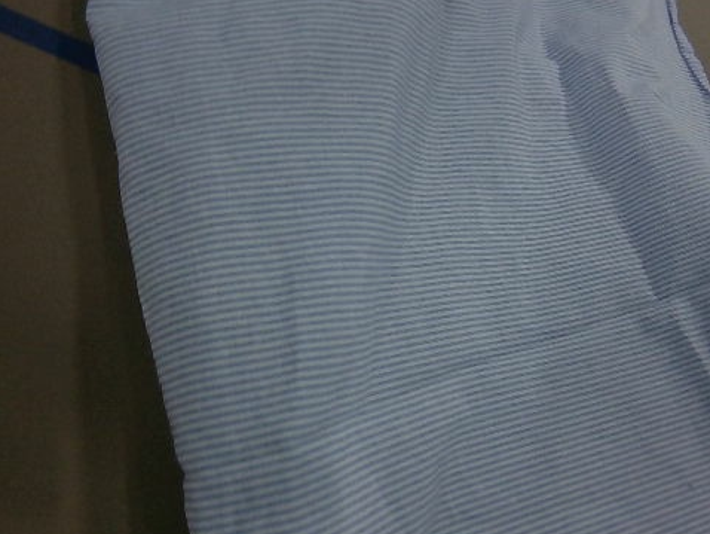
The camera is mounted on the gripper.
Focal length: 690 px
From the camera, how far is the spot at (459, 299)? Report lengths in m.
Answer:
I'd estimate 0.253 m.
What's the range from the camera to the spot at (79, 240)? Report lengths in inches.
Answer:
Approximately 8.4 in.
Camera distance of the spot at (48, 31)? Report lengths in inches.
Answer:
I'd say 8.9 in.
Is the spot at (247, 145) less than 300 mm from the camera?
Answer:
yes
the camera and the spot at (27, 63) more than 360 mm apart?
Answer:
no
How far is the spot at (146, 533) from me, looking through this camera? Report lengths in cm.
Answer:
Roughly 20.1 cm from the viewpoint.
